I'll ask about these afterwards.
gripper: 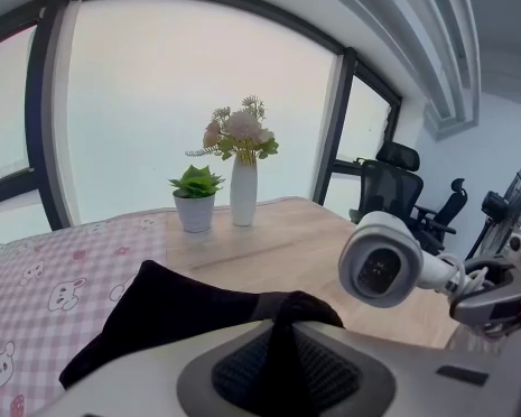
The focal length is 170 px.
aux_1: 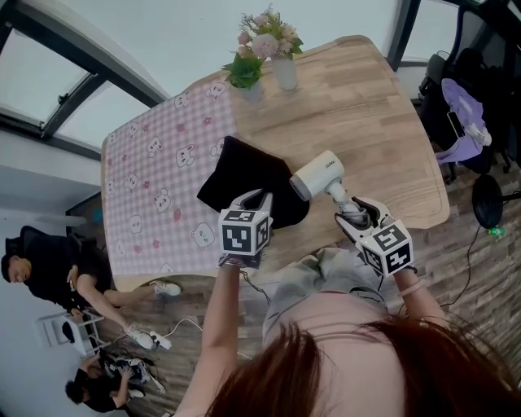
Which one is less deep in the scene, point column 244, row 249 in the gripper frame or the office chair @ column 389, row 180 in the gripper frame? point column 244, row 249 in the gripper frame
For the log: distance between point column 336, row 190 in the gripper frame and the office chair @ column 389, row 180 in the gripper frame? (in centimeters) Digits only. 47.7
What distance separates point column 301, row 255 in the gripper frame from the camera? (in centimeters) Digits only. 38.6
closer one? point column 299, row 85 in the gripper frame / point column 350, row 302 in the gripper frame point column 350, row 302 in the gripper frame
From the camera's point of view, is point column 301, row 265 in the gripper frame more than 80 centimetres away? no
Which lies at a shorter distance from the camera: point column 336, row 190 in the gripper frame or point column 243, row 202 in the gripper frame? point column 243, row 202 in the gripper frame
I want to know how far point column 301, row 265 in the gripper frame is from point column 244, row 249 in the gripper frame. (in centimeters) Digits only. 13.8
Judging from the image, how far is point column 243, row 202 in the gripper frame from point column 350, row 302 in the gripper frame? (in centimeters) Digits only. 35.3
